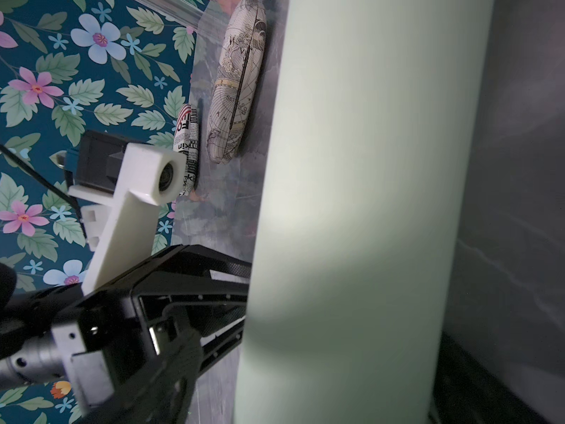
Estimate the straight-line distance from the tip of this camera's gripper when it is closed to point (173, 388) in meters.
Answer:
0.051

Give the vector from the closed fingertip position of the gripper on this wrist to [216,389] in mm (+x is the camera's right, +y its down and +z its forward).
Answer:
(-83, 136, 183)

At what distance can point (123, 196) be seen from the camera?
144 mm

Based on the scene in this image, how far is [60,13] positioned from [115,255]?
25.56 inches

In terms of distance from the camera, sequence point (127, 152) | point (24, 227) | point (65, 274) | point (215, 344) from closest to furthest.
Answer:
1. point (127, 152)
2. point (215, 344)
3. point (24, 227)
4. point (65, 274)

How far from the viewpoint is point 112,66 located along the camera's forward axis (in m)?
0.583

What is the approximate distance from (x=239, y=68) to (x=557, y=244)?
0.883ft

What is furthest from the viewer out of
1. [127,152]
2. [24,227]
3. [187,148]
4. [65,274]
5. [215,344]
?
[65,274]

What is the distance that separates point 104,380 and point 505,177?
0.660ft

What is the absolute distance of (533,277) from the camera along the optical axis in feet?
0.221

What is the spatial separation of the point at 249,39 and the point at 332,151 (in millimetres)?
236

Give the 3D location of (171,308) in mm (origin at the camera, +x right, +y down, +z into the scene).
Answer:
(-66, 54, 151)

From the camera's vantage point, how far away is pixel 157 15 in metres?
0.601

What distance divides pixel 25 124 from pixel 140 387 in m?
0.691

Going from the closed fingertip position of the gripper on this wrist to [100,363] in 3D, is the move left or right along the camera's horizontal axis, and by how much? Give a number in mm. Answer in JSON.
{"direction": "left", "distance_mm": 103}

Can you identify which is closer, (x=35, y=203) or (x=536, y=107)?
(x=536, y=107)

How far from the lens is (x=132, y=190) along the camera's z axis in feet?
0.467

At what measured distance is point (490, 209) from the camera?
0.256 ft

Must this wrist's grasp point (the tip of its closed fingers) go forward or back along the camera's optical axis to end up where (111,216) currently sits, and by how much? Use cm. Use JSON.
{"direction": "forward", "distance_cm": 5.4}

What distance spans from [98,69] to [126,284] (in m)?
0.628

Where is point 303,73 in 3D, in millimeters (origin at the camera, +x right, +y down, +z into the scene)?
(7, -38, 69)

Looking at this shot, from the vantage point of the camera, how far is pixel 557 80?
0.065 meters

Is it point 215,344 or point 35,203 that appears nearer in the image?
point 215,344

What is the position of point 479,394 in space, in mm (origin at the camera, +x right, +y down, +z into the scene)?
(51, 44, 57)

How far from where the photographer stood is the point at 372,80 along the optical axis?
0.062 m

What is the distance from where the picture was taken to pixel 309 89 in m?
0.068

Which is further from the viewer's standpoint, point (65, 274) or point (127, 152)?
point (65, 274)
